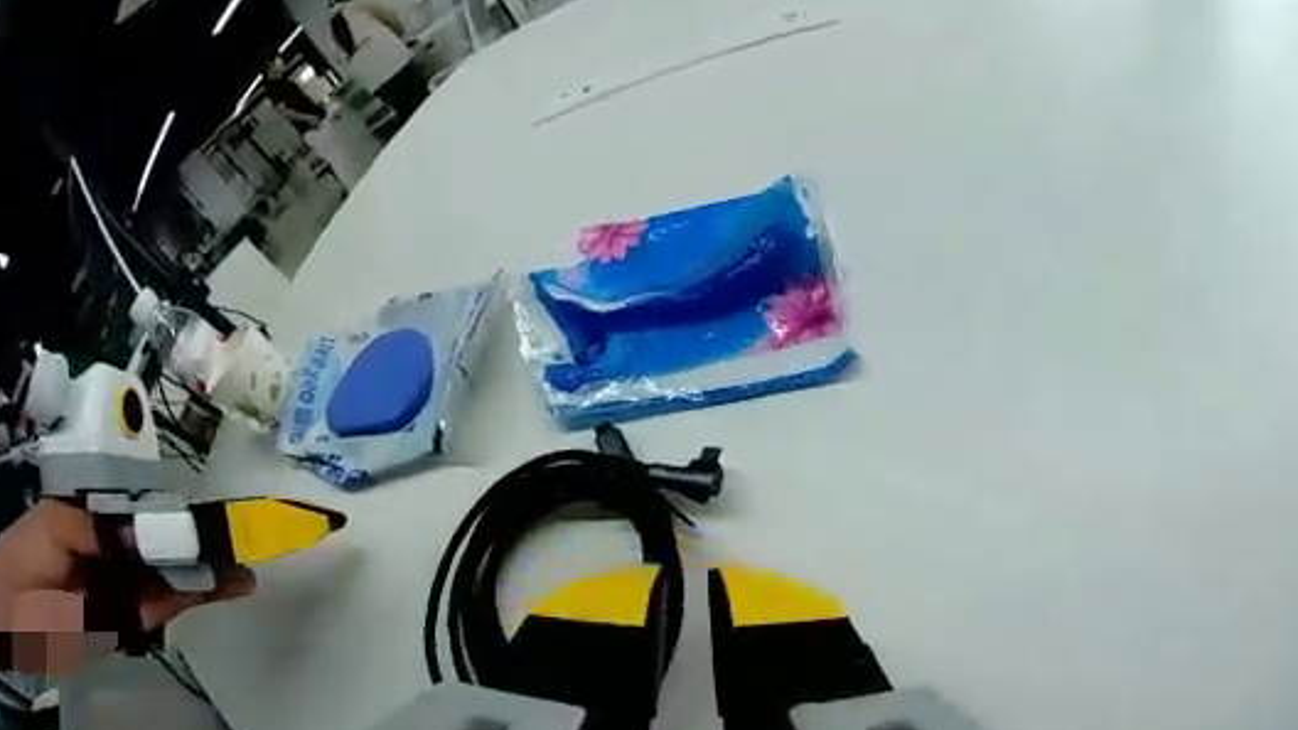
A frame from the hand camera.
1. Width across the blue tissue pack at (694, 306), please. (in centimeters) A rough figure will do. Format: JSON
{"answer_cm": 13}
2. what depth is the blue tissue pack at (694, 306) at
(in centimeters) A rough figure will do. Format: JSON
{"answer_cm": 21}
